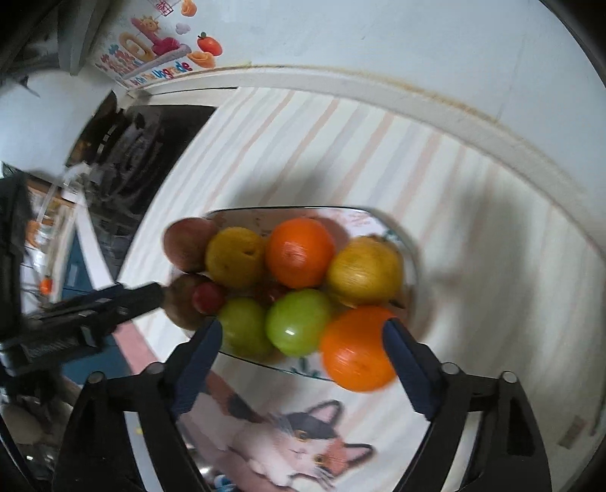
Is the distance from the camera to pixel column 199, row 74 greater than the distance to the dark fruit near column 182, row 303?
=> yes
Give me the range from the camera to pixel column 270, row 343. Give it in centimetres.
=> approx. 19.6 cm
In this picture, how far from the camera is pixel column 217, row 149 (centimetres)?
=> approx. 32.4 cm
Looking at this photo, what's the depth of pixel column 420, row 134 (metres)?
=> approx. 0.224 m
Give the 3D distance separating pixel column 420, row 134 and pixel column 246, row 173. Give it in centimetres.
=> approx. 22.7 cm
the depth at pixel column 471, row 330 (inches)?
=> approx. 6.8 in
